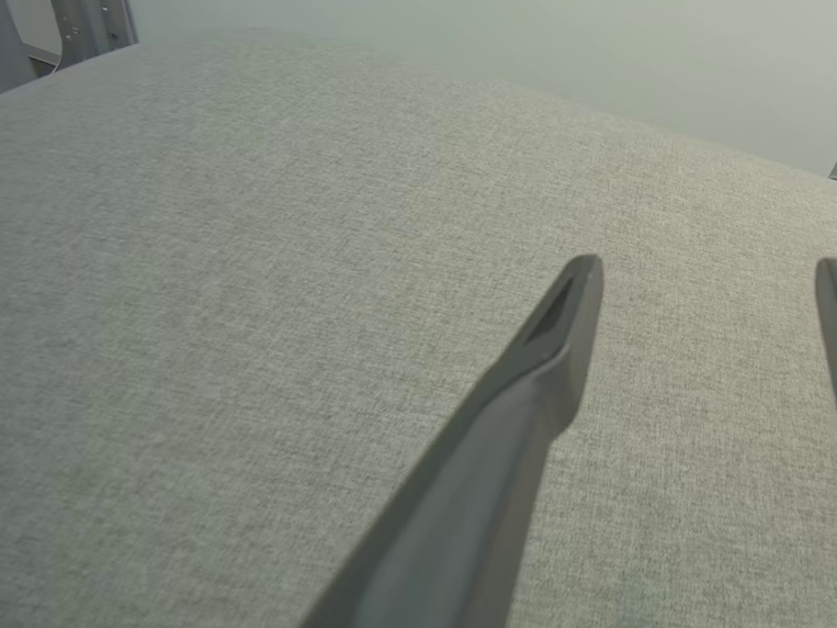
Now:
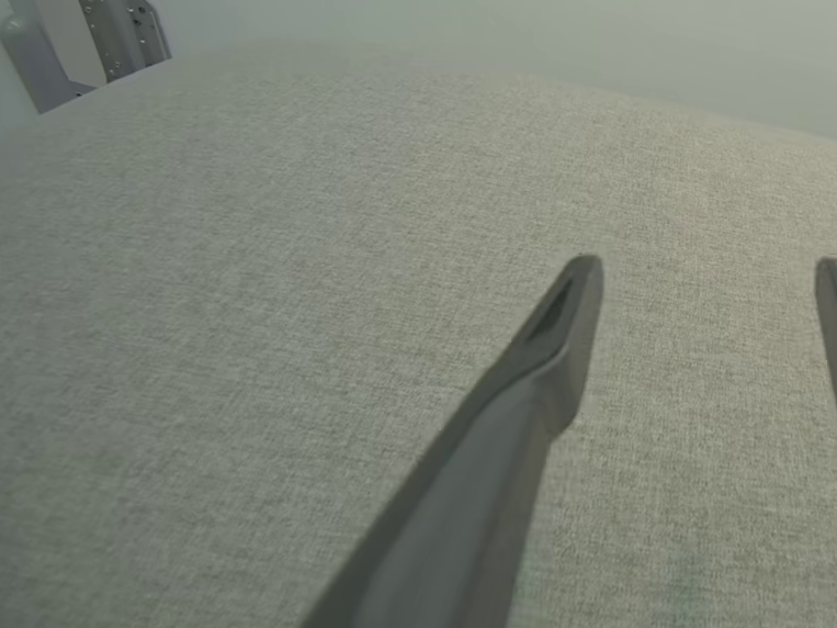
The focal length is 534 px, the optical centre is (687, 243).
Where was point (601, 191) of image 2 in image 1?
[586, 217]
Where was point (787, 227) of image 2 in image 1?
[763, 264]
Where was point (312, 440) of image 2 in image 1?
[294, 465]
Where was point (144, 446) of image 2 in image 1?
[121, 465]
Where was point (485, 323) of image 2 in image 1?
[469, 350]
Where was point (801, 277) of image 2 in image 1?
[775, 313]
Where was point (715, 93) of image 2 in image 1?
[696, 112]
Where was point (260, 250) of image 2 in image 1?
[241, 262]
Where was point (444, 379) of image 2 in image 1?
[428, 406]
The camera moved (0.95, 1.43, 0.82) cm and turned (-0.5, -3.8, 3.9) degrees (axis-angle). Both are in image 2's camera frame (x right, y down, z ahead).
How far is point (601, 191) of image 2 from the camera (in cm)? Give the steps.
Same point in image 1: (586, 217)
Lens distortion: small
Without the rotation = (586, 217) rotated by (0.5, 3.8, -3.9) degrees = (621, 218)
Shift in y = 218 − 191 = 27 px
Pixels from centre = 218 − 243 = -25 px
Depth = (focal length × move down − pixels from centre × move ahead) / shift = (534 × 1.43 − (-25) × 0.82) / 27 = (763.62 − (-20.5)) / 27 = 784.12 / 27 = 29.0 cm
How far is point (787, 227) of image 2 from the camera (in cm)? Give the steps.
Same point in image 1: (763, 264)
Lens distortion: small
Without the rotation = (763, 264) rotated by (0.5, 3.8, -3.9) degrees = (801, 253)
Shift in y = 253 − 227 = 26 px
Pixels from centre = 253 − 243 = 10 px
Depth = (focal length × move down − pixels from centre × move ahead) / shift = (534 × 1.43 − 10 × 0.82) / 26 = (763.62 − 8.2) / 26 = 755.42 / 26 = 29.1 cm
